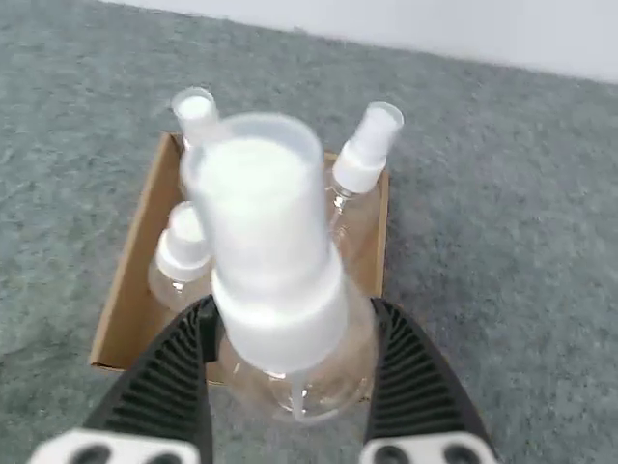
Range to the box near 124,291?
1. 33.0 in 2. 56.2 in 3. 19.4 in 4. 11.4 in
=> 4
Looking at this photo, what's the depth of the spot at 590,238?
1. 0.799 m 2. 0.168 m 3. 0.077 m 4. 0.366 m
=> 4
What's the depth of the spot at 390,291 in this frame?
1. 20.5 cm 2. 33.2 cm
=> 2
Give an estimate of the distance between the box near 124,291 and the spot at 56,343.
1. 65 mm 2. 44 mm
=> 1
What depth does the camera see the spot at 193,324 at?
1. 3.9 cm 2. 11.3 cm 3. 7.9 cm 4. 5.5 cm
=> 2
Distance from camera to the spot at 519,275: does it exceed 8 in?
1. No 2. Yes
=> 2
